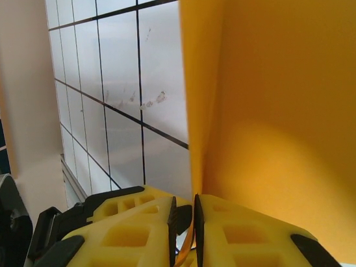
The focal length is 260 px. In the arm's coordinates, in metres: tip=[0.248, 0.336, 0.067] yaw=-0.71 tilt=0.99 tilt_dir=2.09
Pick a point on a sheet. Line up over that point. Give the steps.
Sheet: pixel (291, 104)
Spot straight below the gripper: (276, 172)
Offset right in the picture ≈ 0.007 m
Offset up in the picture ≈ 0.034 m
Picture right, in the arm's axes = (cos(yaw), sin(yaw)) = (cos(-0.71), sin(-0.71)) = (0.758, -0.652)
Picture up, in the arm's axes = (-sin(yaw), cos(yaw)) = (0.652, 0.758)
Move = offset right × picture right + offset up × picture up = 0.007 × (0.758, -0.652) + 0.034 × (0.652, 0.758) = (0.027, 0.021) m
Target = tip + move = (0.248, 0.336) + (0.027, 0.021) = (0.275, 0.357) m
Distance to move = √(0.027² + 0.021²) = 0.034 m
Already lined up (within 0.02 m)? 0.034 ≥ 0.02, so no
